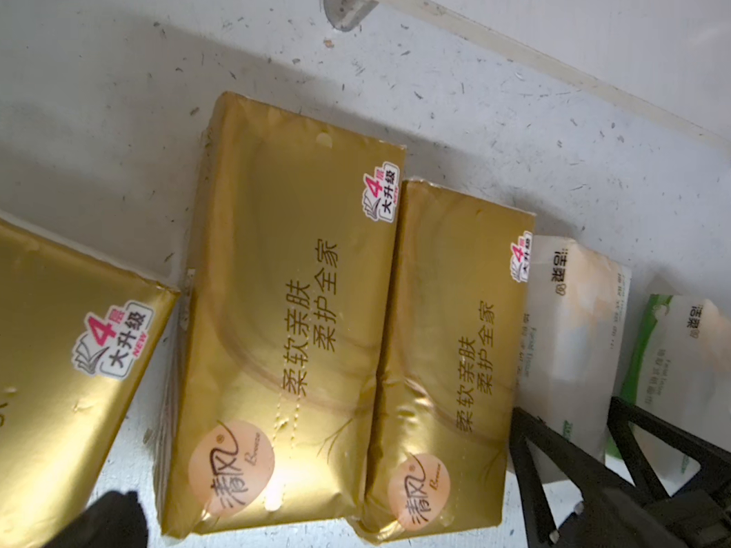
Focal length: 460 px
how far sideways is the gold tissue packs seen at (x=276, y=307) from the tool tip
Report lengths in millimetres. 33 millimetres to the left
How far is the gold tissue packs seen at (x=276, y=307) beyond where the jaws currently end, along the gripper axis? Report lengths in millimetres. 86 millimetres
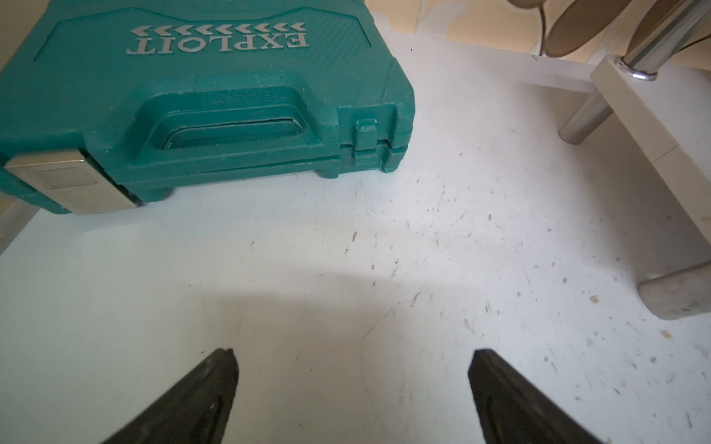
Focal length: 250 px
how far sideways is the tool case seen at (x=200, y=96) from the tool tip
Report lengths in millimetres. 95 millimetres to the left
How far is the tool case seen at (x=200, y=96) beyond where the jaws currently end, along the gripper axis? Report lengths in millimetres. 108 millimetres
